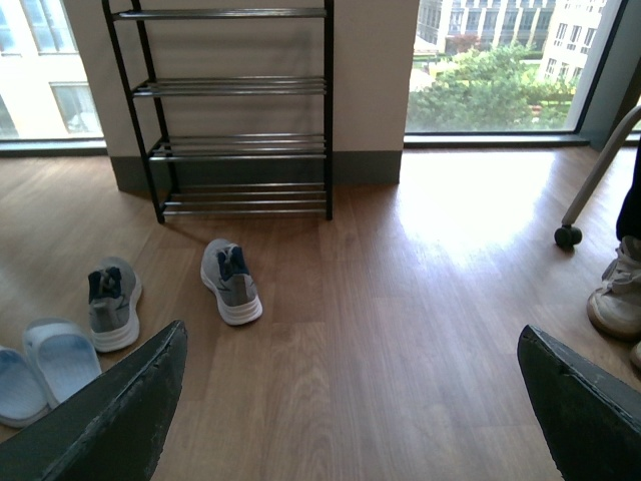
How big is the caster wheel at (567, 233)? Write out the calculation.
Actual span ≈ 6.6 cm
Edge pixels: (567, 224), (567, 250)
Span in pixels = 250 - 224 = 26 px
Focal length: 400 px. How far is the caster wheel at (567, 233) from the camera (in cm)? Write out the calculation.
Distance = focal length × actual span / span in pixels = 400 × 6.6 / 26 = 101.5 cm
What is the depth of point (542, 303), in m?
0.86
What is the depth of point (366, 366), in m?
0.72
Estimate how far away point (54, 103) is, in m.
1.57
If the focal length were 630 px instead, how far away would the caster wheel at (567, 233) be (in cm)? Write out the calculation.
Distance = focal length × actual span / span in pixels = 630 × 6.6 / 26 = 159.9 cm
